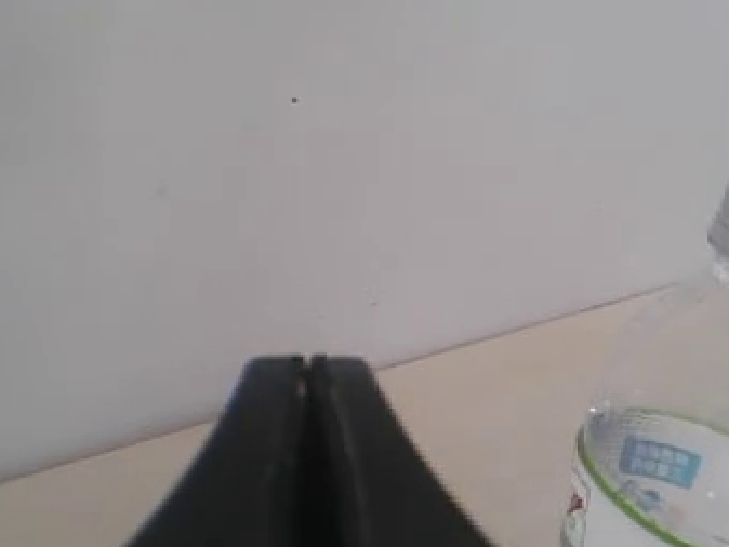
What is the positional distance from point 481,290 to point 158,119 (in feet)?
0.96

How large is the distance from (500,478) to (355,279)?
123 mm

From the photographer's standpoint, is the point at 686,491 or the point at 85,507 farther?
the point at 85,507

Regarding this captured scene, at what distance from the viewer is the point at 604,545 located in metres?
0.29

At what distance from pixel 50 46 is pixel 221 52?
0.08 metres

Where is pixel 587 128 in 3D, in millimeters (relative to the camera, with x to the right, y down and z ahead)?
(138, -90, 665)

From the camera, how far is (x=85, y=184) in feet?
1.36

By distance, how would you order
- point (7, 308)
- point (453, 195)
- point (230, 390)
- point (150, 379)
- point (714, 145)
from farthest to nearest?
point (714, 145) > point (453, 195) > point (230, 390) > point (150, 379) > point (7, 308)

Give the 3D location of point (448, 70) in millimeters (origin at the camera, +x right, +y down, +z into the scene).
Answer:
(44, -104, 542)

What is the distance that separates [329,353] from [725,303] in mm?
324

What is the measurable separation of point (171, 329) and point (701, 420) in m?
0.27

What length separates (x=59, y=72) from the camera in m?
0.38

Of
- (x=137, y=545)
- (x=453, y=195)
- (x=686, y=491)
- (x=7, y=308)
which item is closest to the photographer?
(x=137, y=545)

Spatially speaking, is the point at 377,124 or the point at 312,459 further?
the point at 377,124

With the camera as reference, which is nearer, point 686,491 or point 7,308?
point 686,491

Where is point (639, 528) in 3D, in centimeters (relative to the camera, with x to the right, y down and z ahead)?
(6.9, 6.3, 28.4)

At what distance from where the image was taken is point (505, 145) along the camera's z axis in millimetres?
609

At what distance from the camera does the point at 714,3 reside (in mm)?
706

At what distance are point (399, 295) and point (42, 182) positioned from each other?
0.826 ft

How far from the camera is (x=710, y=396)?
27.9 centimetres

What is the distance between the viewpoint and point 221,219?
478mm

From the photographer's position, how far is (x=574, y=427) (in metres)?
0.62

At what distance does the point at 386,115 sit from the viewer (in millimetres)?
525
